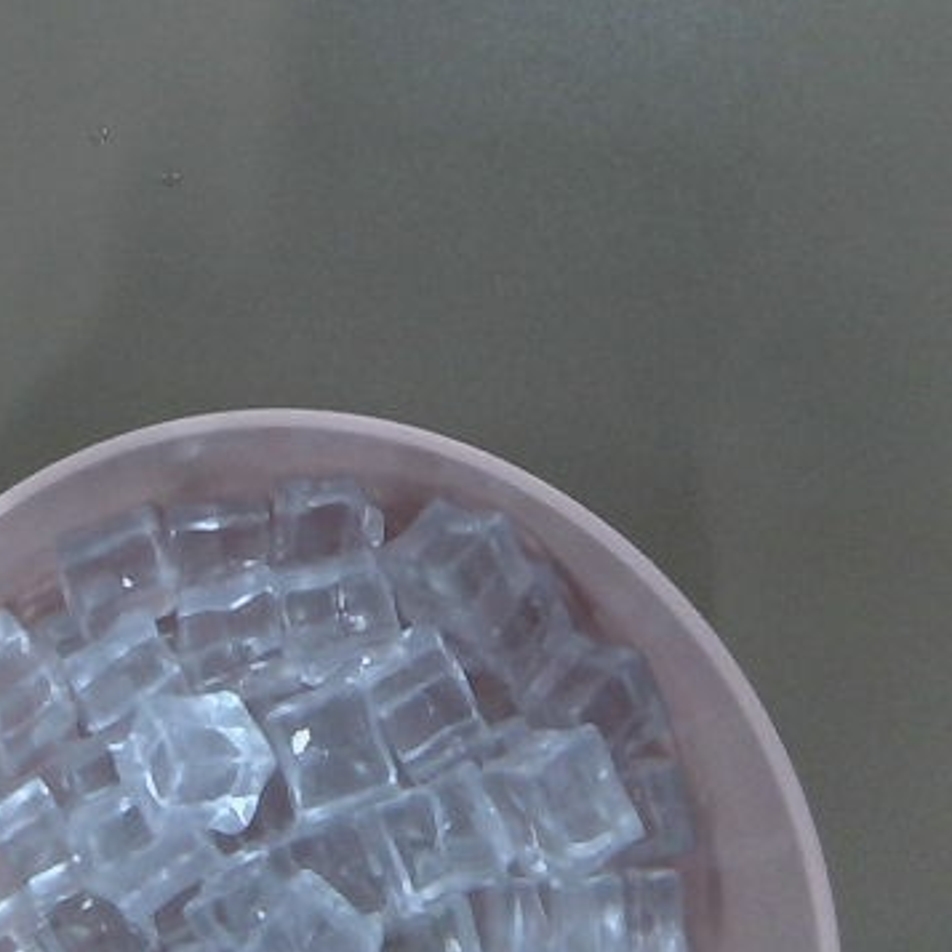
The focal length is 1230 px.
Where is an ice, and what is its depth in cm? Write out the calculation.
Pixel: (196, 756)
Edges: (133, 723), (268, 781)
Size in pixels = sqrt((268 - 133)^2 + (781 - 723)^2) = 147 px
Physical size: about 3.1 cm
Depth = focal length * physical size / size in pixels = 1230 * 3.1 / 147 = 25.9 cm
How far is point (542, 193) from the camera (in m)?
0.34
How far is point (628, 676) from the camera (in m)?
0.27
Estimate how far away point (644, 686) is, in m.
0.27
